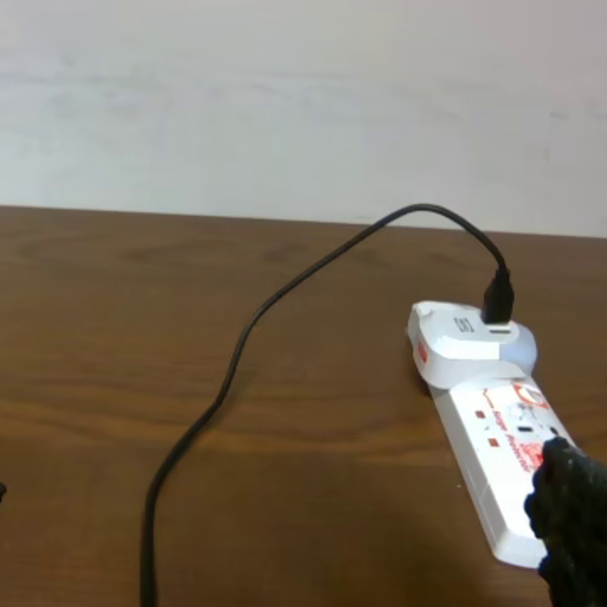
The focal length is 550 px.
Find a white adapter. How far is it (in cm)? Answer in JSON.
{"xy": [476, 356], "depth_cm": 33.2}
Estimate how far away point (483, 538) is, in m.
0.276
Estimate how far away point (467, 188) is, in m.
0.602
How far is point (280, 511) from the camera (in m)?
0.287
